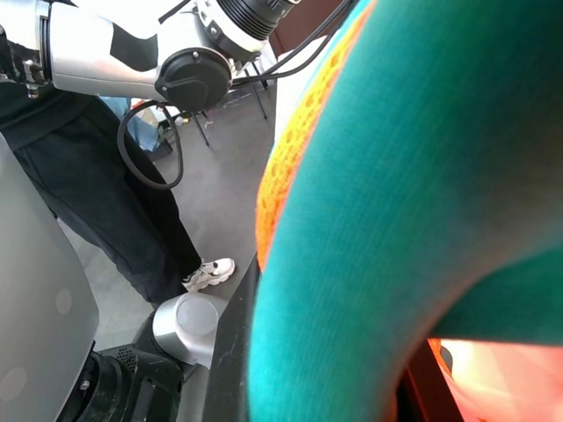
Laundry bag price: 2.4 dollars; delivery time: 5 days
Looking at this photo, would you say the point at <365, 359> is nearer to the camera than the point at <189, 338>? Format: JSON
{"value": true}
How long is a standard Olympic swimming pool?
50 metres
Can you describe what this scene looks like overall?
A large piece of teal fabric fills much of the view, with an orange mesh strip beside it and bright orange material at the lower right. On the left are silver and black robot arm parts with a looping black cable. Behind them, someone in black trousers and a white shoe stands on a grey floor.
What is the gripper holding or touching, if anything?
The gripper's fingers can't be clearly made out, but teal fabric is very close to the camera, so it may be holding or touching that.
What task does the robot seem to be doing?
Handling fabric or clothing
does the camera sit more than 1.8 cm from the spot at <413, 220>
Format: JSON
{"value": true}
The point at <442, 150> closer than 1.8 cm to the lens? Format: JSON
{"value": false}
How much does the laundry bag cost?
2.4 dollars
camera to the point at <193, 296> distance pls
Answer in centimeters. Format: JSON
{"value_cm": 41.5}
